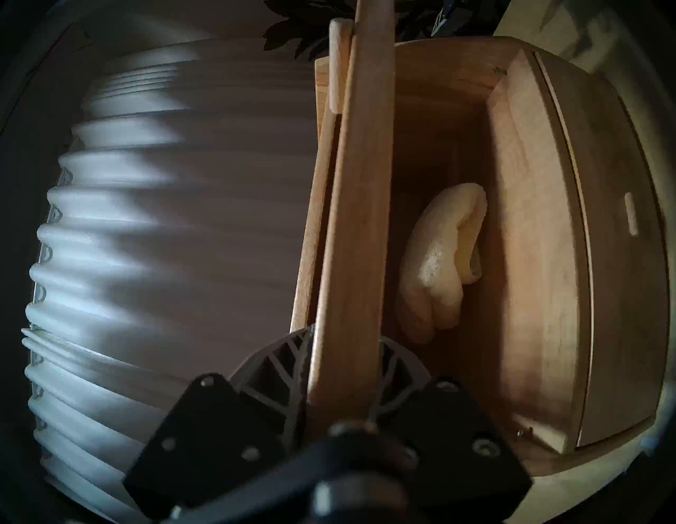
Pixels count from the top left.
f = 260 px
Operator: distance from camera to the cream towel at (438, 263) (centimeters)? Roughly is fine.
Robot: 26 cm
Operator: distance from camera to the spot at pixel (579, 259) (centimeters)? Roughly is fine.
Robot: 17 cm
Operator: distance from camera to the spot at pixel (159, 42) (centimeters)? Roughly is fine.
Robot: 134 cm
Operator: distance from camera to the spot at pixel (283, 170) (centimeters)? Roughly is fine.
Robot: 117 cm
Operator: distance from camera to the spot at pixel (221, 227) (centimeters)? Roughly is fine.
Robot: 116 cm
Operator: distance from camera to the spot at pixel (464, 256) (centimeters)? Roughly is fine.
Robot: 29 cm
